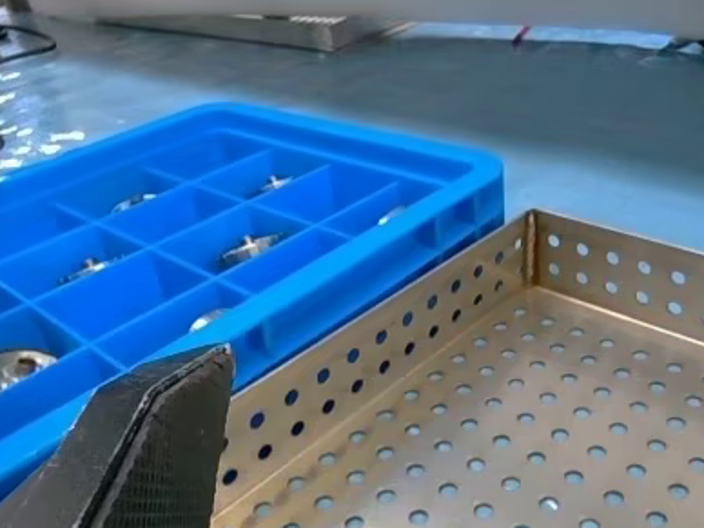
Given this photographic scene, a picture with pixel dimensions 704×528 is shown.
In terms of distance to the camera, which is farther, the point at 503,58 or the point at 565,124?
the point at 503,58

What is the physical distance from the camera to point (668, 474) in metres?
0.23

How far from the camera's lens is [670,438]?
0.24 m

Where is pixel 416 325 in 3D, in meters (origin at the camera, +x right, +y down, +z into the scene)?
(0.026, 0.025, 0.288)

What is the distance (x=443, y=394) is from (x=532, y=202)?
0.571 ft

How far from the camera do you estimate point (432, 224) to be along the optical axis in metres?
0.29

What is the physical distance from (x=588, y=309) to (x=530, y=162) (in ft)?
0.55

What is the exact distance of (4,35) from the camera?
1.10 metres

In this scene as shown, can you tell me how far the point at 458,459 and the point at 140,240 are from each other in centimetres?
18.7

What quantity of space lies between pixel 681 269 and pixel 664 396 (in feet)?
0.18

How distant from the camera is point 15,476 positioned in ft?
0.63

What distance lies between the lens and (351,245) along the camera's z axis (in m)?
0.28

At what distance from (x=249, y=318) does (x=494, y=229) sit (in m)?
0.14

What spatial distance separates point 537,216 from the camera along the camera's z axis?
326 millimetres

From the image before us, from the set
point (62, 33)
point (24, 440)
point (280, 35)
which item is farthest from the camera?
point (62, 33)

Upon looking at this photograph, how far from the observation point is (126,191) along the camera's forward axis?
41.6 centimetres

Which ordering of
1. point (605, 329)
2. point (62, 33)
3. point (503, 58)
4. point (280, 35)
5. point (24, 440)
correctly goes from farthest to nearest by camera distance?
point (62, 33), point (280, 35), point (503, 58), point (605, 329), point (24, 440)

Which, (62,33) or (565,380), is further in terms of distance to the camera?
(62,33)

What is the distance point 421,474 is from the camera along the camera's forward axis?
24.5 centimetres

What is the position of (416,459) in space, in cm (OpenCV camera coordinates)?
(2.3, 7.0, 25.0)

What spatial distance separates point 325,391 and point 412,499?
1.99 inches

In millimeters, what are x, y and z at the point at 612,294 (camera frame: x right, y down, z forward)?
(116, 14, 312)

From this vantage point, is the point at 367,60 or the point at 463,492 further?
the point at 367,60
